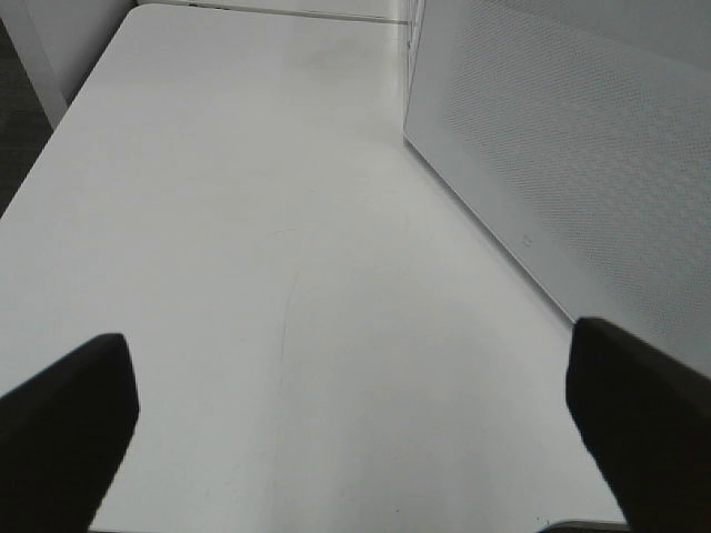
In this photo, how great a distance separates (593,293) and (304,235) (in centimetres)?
23.2

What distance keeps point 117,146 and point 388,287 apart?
30.3 centimetres

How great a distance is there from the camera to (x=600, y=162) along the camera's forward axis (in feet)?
1.103

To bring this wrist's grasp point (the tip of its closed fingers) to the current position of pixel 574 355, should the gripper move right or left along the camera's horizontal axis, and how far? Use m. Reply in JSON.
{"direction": "right", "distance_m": 0.048}

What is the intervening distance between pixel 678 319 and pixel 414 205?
0.241 m

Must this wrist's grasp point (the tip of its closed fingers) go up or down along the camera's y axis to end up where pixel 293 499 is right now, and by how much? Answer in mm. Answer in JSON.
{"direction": "down", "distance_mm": 126}

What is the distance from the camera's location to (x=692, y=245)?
296 millimetres

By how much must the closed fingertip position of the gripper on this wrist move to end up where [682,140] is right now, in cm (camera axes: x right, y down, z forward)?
(16.8, -8.4, 16.2)

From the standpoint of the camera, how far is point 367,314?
0.427m

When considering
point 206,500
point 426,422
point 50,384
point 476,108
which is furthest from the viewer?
point 476,108

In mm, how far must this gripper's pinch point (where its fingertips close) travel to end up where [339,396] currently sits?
272

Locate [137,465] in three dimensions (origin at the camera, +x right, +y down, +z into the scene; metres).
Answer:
(-0.135, 0.140, 0.346)

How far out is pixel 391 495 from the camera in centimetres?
34.3

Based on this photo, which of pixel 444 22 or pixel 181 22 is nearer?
pixel 444 22

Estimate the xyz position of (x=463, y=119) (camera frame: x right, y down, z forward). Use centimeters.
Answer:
(9.2, -10.2, 45.6)

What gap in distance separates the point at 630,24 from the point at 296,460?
318 mm

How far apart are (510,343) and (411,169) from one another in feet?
0.661

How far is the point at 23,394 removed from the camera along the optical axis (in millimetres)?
91

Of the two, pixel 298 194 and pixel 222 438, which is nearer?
pixel 222 438

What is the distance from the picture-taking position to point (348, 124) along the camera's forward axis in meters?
0.578

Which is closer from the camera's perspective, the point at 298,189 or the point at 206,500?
the point at 206,500

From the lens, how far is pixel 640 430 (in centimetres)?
9.6

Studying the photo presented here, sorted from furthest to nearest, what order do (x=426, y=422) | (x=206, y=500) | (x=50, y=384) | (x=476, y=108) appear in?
(x=476, y=108) > (x=426, y=422) > (x=206, y=500) > (x=50, y=384)

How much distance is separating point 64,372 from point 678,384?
104 millimetres

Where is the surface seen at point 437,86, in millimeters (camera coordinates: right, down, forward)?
(73, -136, 480)

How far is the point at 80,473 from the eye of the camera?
0.099 meters

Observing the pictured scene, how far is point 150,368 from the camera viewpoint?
0.388m
